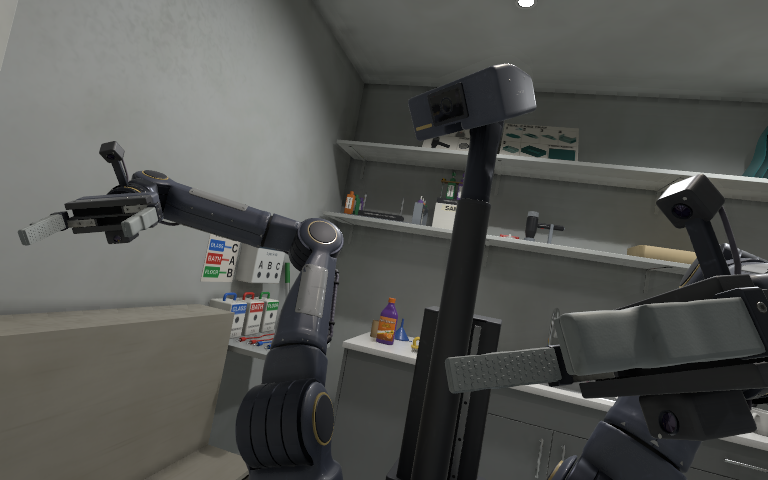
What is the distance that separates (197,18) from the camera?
4.539 ft

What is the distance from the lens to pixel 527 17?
1903mm

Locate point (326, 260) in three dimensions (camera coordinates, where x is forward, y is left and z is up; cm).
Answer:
(74.4, 10.6, -3.8)

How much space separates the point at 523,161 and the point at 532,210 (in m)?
0.393

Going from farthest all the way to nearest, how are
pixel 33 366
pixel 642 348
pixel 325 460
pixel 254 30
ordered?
pixel 254 30 → pixel 33 366 → pixel 325 460 → pixel 642 348

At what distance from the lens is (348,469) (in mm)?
2041

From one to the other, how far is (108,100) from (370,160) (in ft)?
5.977

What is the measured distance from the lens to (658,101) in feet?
7.841

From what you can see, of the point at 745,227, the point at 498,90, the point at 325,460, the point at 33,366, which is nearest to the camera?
the point at 498,90

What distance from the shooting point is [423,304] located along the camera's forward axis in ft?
8.584

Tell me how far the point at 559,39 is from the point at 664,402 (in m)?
2.241

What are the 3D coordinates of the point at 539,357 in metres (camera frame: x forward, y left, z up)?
(0.262, -0.101, -0.076)

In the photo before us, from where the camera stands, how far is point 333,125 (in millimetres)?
2525

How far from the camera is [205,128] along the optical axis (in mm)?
1497

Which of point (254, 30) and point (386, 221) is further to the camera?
point (386, 221)

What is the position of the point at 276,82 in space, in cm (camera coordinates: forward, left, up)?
(187.8, 50.1, 73.4)

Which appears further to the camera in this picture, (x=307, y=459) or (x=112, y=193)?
(x=112, y=193)

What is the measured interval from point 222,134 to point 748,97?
275.2cm

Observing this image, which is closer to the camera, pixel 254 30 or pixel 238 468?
pixel 238 468

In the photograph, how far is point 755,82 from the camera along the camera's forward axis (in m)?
2.085

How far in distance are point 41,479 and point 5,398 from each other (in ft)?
0.811

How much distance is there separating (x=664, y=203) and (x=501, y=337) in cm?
235.8

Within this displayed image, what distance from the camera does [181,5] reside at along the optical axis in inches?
51.70
